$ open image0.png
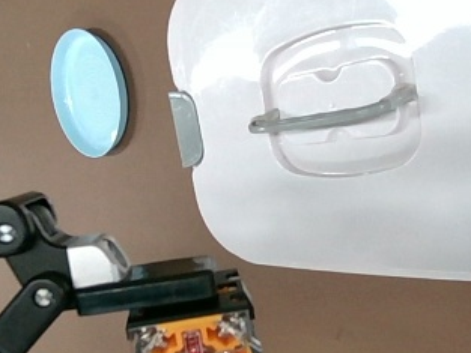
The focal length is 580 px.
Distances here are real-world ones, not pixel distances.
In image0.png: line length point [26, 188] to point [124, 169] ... 34 cm.
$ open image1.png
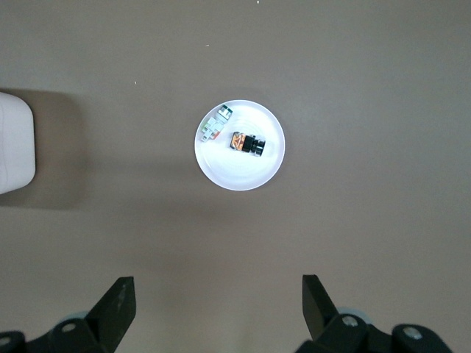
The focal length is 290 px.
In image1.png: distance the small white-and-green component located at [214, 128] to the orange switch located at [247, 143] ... 7 cm.
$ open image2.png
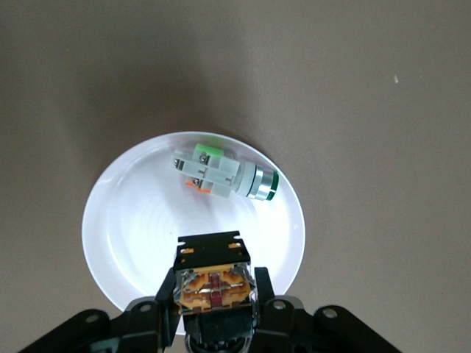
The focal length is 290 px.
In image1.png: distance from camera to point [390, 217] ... 61 cm.
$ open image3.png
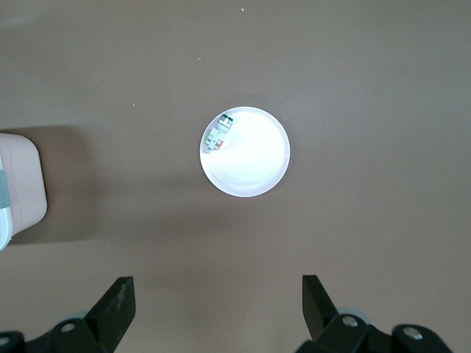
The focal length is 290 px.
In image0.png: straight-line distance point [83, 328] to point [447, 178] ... 89 cm.
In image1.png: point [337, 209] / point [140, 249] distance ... 44 cm.
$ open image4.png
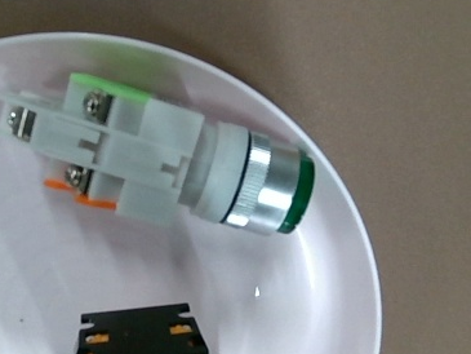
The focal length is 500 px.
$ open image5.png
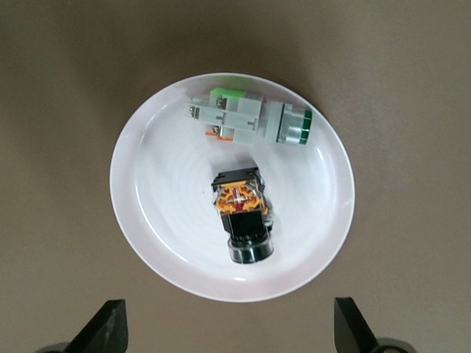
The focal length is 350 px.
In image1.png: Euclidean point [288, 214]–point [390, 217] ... 22 cm.
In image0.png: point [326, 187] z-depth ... 41 cm.
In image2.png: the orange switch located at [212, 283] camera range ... 13 cm.
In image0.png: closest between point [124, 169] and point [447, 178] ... Point [447, 178].
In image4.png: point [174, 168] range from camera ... 12 cm.
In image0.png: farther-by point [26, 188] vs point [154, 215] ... 28 cm.
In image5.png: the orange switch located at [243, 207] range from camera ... 25 cm.
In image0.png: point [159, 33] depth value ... 74 cm.
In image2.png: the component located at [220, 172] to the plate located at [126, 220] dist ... 10 cm.
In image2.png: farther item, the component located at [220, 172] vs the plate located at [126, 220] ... The plate.
